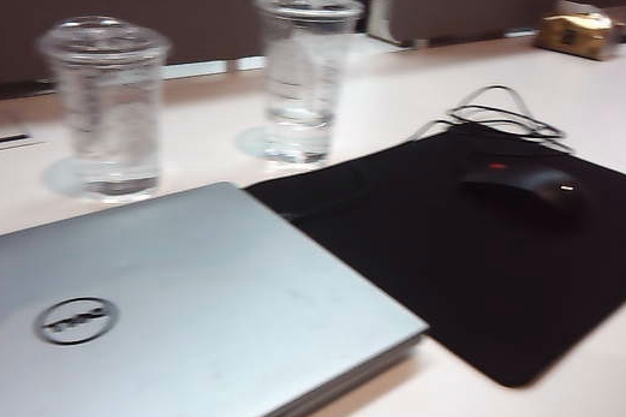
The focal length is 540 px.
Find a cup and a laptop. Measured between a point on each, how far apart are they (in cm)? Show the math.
Cup: pixel (107, 59), depth ≈ 38.9 cm
Laptop: pixel (113, 347), depth ≈ 28.5 cm
Gap across the image ≈ 19.2 cm
Depth gap = 38.9 − 28.5 = 10.4 cm
Total distance = √(gap across the image² + depth gap²) = √(19.2² + 10.4²) = 21.8 cm
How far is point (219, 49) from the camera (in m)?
0.764
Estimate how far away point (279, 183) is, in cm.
49.7
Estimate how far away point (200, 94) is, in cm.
71.1
